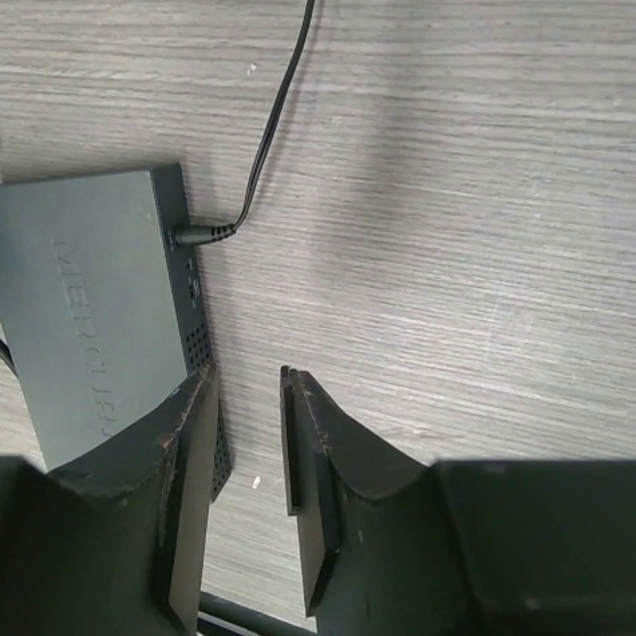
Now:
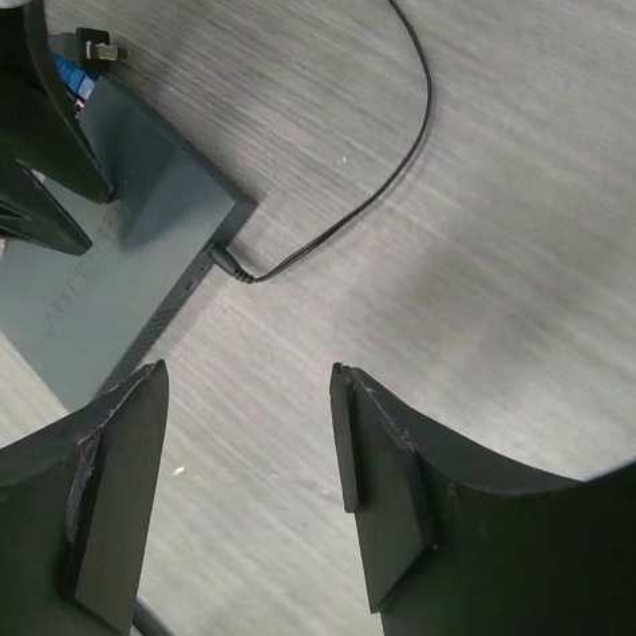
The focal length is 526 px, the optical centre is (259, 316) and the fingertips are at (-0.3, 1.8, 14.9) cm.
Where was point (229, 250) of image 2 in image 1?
[193, 223]
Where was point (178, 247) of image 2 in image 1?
[142, 261]
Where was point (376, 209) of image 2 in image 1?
[298, 101]
